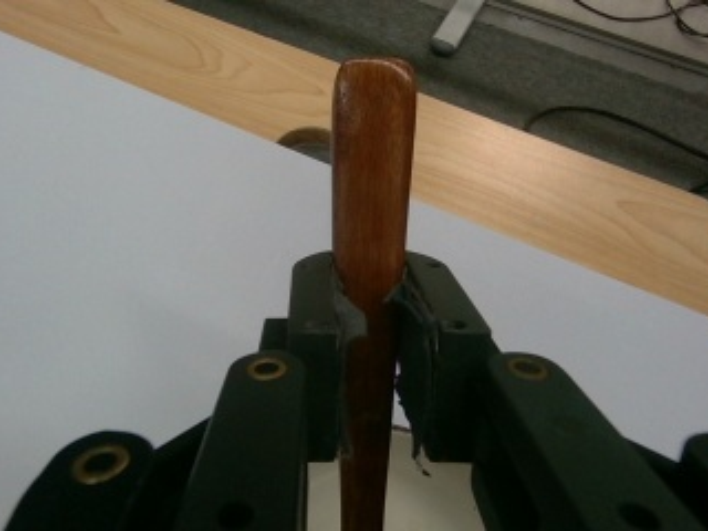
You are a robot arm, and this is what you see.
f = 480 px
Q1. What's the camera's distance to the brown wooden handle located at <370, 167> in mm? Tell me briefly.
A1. Looks like 86 mm.

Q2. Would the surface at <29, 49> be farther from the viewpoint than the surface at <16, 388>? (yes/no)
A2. yes

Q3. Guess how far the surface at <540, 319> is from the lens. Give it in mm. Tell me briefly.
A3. 238 mm from the camera.

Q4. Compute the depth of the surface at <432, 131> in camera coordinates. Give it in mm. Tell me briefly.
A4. Approximately 316 mm.

